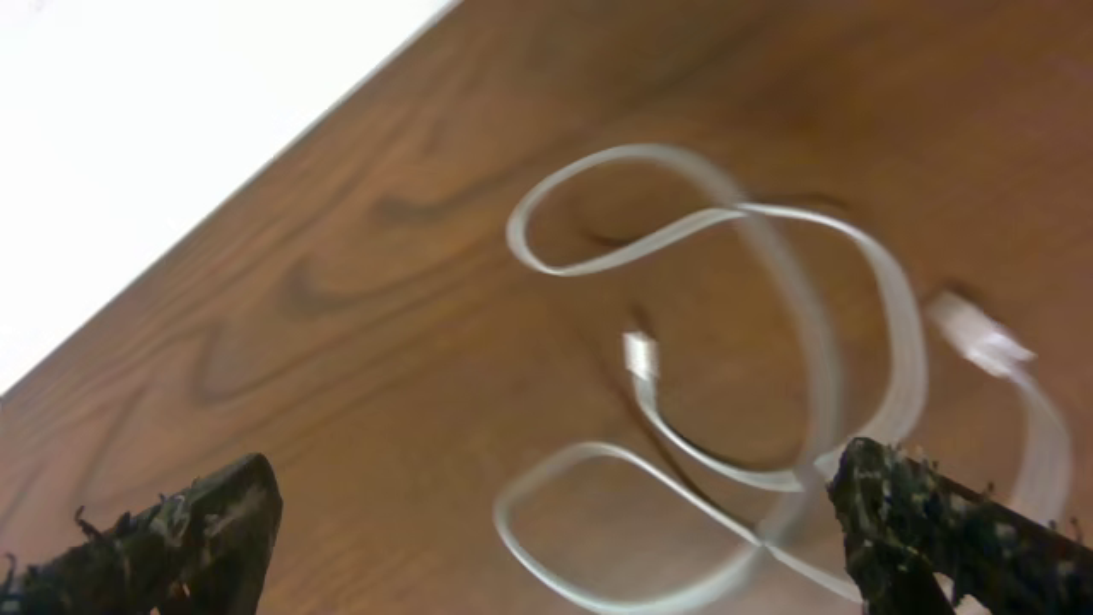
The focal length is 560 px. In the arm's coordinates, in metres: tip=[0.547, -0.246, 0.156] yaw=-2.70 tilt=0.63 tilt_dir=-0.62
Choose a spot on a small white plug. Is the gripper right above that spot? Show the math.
Small white plug: pixel (981, 339)
Spot straight below the gripper: (664, 424)
Offset right in the image ≈ 0.119 m
Offset up in the image ≈ 0.036 m
Image right, in the arm's axes = (cos(yaw), sin(yaw)) = (cos(-2.70), sin(-2.70)) = (-0.904, -0.427)
Image up, in the arm's axes = (-sin(yaw), cos(yaw)) = (0.427, -0.904)
Move = offset right × image right + offset up × image up = 0.119 × (-0.904, -0.427) + 0.036 × (0.427, -0.904) = (-0.092, -0.083) m
New position = tip + move = (0.547, -0.246) + (-0.092, -0.083) = (0.455, -0.329) m
Length of the move = √((-0.092)² + (-0.083)²) = 0.124 m
Lined up (within 0.02 m)? 0.124 ≥ 0.02, so no
